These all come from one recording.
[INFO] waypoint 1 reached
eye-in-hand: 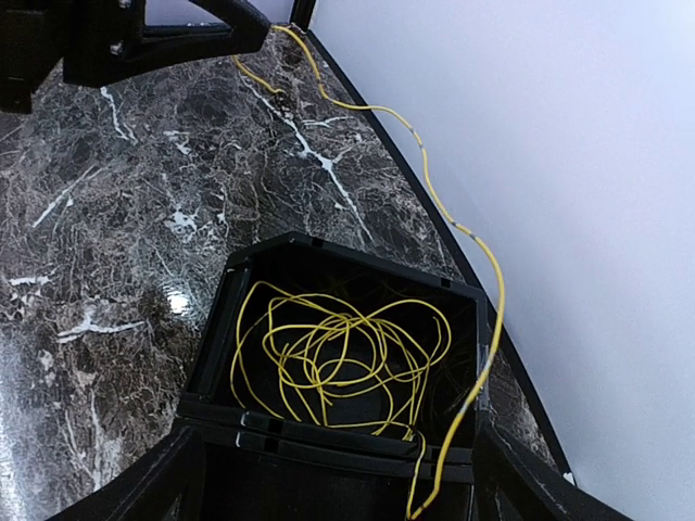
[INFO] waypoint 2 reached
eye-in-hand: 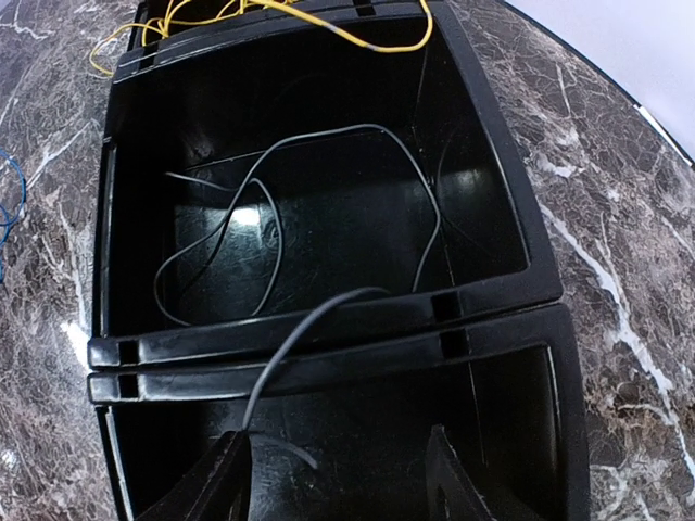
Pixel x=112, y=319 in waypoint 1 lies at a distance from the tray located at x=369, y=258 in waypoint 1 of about 19 centimetres.
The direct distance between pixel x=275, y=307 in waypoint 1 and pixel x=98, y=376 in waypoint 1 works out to 14 centimetres.
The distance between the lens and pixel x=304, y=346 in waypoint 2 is 9 centimetres.
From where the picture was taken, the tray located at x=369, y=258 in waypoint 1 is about 24 centimetres away.
